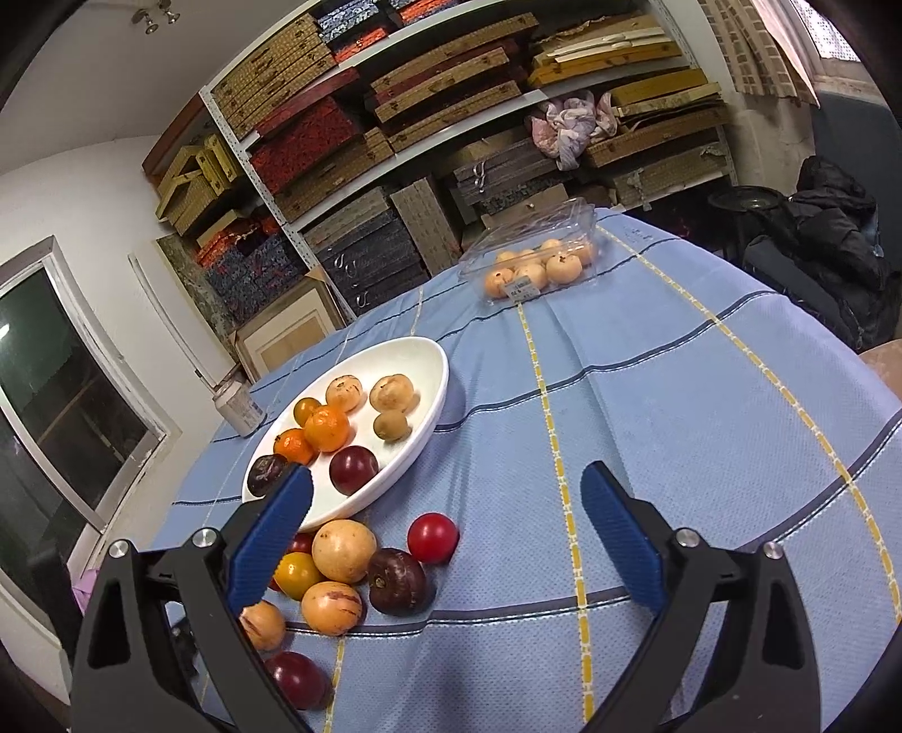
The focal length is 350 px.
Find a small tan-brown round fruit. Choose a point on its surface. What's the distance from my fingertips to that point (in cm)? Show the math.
Where the fingertips would meet: pixel (448, 466), depth ≈ 12.9 cm
Small tan-brown round fruit: pixel (393, 393), depth ≈ 31.2 cm
Forward = object depth - fingertip depth = 31.2 - 12.9 = 18.3 cm
Right of the fingertips ≈ -4.9 cm
Down from the fingertips ≈ -1.6 cm
Straight-line distance = √(forward² + right² + down²) = √(18.3² + (-4.9)² + (-1.6)²) = 19.0 cm
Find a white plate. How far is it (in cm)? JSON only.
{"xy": [418, 357], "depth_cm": 36.7}
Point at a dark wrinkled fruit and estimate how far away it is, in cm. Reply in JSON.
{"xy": [399, 586], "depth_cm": 16.2}
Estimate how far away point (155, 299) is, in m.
1.173
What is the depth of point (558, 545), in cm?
16.3
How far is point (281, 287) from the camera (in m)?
1.487
